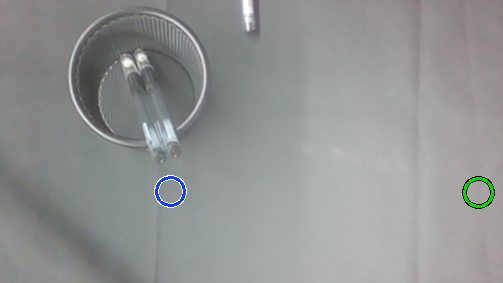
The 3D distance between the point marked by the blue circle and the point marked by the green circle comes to 245 millimeters.
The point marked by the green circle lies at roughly 459 millimeters from the camera.
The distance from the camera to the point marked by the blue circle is 429 millimeters.
